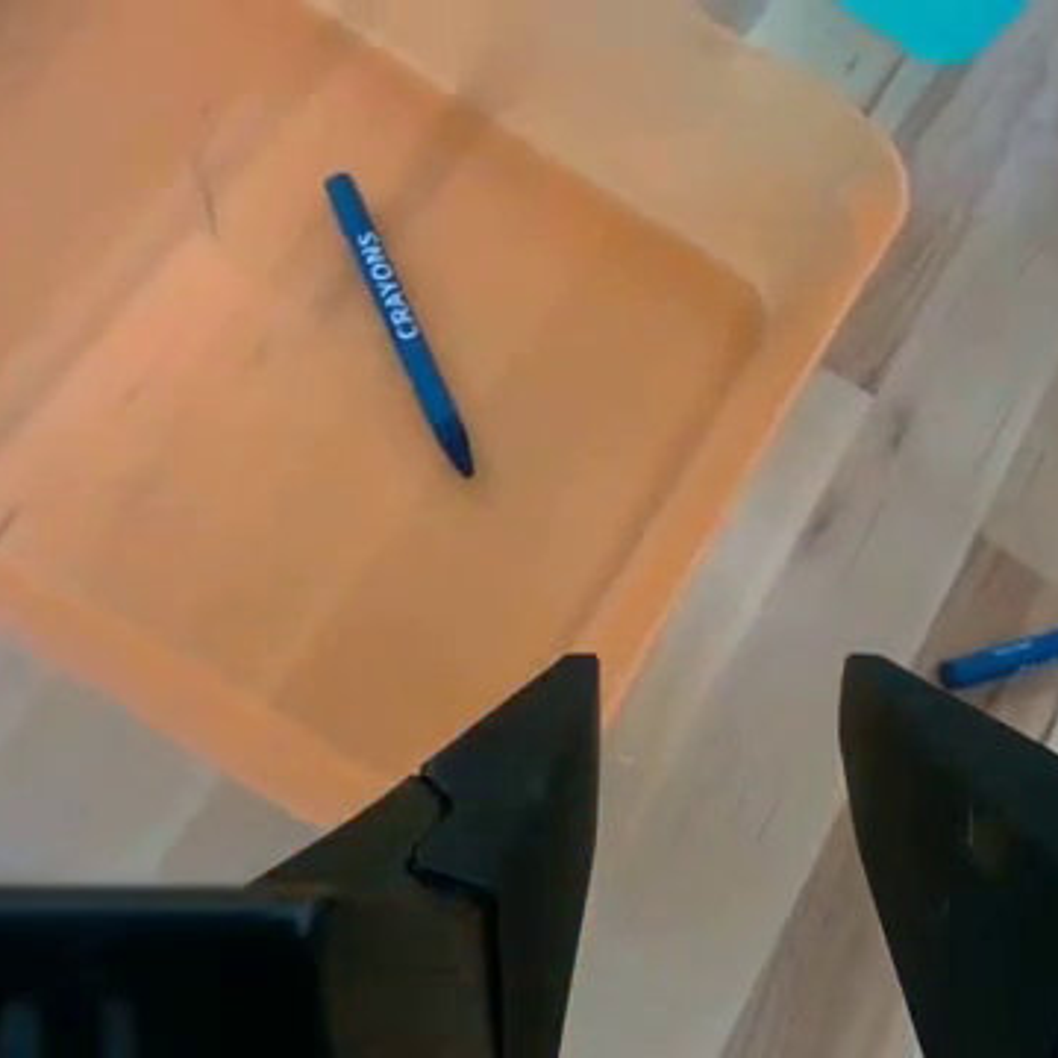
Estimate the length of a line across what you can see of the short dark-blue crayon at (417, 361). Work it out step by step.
Real size ~ 8.9 cm
Edge pixels: (336, 178), (469, 476)
Size in the image = sqrt((469 - 336)**2 + (476 - 178)**2) = 326 px
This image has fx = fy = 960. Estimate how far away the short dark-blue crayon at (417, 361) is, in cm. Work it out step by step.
Distance from the camera = focal length * real size / size in the image = 960 * 8.9 / 326 = 26.2 cm
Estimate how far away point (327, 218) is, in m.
0.256
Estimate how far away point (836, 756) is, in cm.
24.8
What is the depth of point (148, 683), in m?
0.222
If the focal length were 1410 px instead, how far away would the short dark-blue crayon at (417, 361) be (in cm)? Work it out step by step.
Distance from the camera = focal length * real size / size in the image = 1410 * 8.9 / 326 = 38.5 cm
